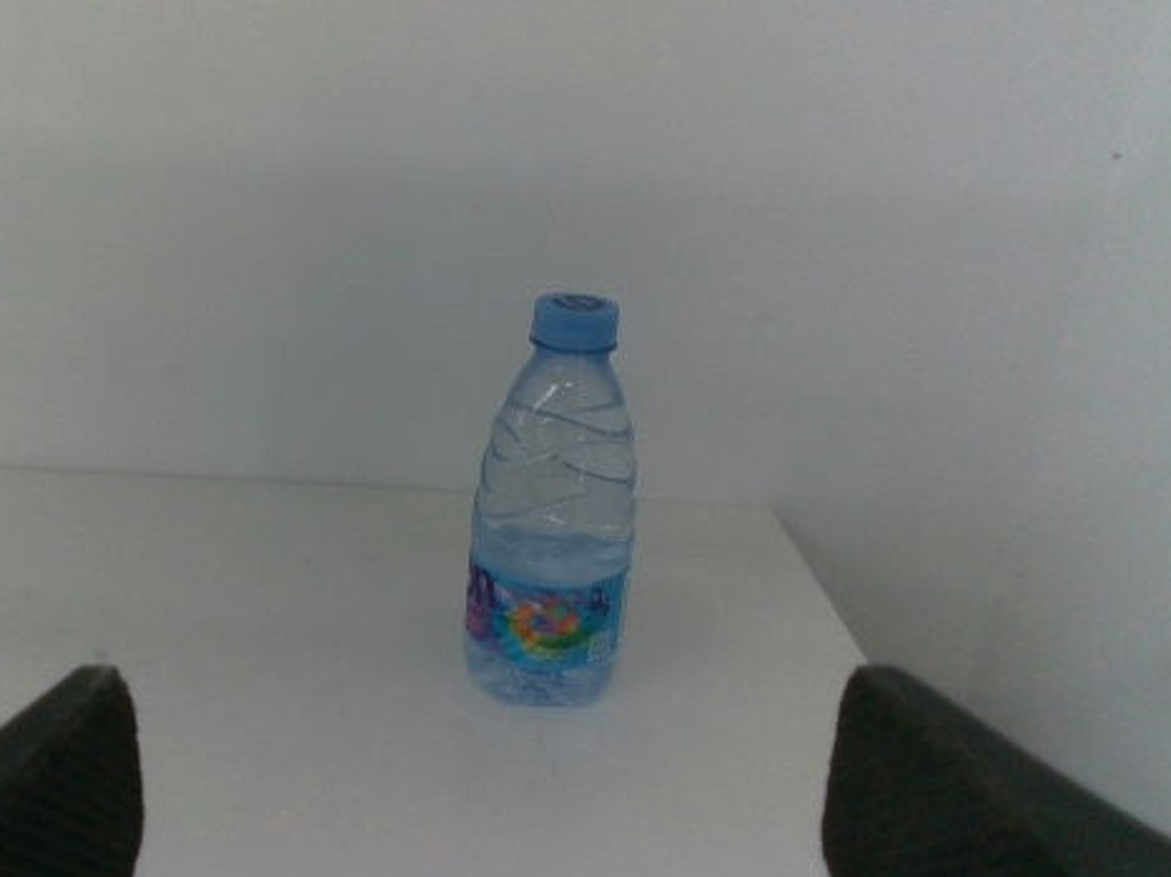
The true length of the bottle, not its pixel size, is 0.165 m.
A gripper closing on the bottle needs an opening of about 0.061 m.
